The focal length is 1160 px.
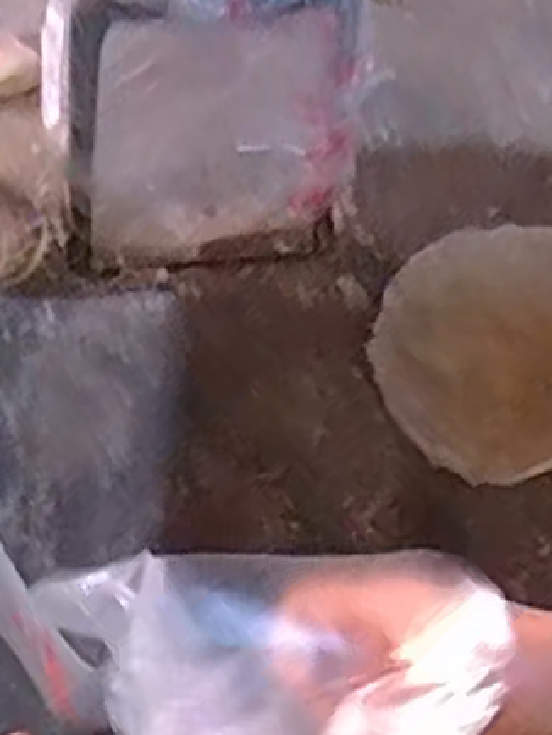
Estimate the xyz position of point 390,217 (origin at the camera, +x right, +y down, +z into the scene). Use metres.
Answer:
(0.149, -0.197, 1.577)

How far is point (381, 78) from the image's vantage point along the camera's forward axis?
67.87 inches

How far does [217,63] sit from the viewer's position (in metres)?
1.19

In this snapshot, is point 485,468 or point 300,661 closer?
point 300,661

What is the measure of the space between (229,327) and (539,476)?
430 millimetres

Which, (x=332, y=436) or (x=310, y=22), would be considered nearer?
(x=310, y=22)

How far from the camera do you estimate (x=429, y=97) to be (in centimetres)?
171.6

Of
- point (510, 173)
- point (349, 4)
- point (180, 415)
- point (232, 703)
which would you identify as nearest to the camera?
point (232, 703)

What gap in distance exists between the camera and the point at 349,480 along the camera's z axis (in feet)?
4.79

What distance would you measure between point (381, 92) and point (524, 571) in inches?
28.15

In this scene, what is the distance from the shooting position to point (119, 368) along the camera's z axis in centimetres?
145.7

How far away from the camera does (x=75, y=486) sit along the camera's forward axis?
1399 mm

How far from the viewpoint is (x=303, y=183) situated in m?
1.32

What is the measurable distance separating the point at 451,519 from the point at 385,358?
0.22 metres

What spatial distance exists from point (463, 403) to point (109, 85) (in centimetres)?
60.9

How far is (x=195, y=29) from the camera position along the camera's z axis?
112.2cm

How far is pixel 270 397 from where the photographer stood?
1482mm

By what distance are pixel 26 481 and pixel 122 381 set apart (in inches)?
6.97

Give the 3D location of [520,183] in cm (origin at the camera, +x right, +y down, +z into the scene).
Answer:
(33.2, -25.0, 164.9)

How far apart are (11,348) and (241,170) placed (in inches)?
14.64

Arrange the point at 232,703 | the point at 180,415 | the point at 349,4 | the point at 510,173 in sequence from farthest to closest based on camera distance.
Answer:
1. the point at 510,173
2. the point at 180,415
3. the point at 349,4
4. the point at 232,703

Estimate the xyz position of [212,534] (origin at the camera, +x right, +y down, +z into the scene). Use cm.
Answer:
(-7.8, 20.5, 141.9)
